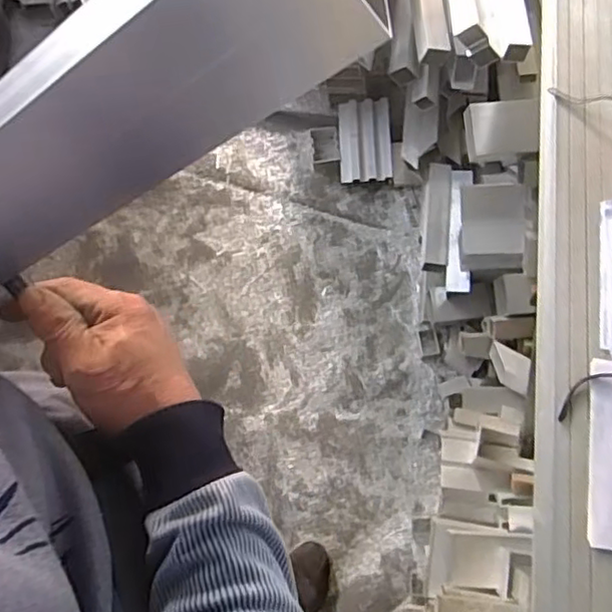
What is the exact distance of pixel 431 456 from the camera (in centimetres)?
126.9

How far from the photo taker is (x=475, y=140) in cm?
112.2

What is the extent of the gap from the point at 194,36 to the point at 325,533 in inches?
46.26

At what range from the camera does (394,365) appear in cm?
134.1

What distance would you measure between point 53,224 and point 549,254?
2.183 ft

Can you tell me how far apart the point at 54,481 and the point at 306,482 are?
0.978 meters

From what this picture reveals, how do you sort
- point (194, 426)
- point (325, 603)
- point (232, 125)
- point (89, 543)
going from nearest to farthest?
point (232, 125)
point (89, 543)
point (194, 426)
point (325, 603)

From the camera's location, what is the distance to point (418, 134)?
1311mm

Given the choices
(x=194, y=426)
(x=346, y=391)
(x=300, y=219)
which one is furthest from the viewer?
(x=300, y=219)

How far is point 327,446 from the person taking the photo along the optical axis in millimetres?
1304

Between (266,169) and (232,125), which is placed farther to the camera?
(266,169)

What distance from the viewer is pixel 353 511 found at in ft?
4.153

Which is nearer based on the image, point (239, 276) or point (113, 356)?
point (113, 356)

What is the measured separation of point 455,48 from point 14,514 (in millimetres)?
1163

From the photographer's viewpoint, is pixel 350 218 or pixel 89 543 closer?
pixel 89 543

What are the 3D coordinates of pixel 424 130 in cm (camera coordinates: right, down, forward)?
(25.2, -37.1, 130.3)

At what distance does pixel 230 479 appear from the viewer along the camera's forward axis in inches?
14.38

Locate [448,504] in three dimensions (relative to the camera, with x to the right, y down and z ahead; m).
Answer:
(0.263, 0.360, 1.150)

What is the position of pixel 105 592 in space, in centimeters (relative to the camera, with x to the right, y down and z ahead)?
(-9.8, 14.1, 32.6)

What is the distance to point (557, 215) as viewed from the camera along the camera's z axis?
0.815 meters

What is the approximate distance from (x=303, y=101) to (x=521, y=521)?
3.531ft

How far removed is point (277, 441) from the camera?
51.67 inches

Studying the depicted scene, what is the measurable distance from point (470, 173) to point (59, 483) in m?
1.149
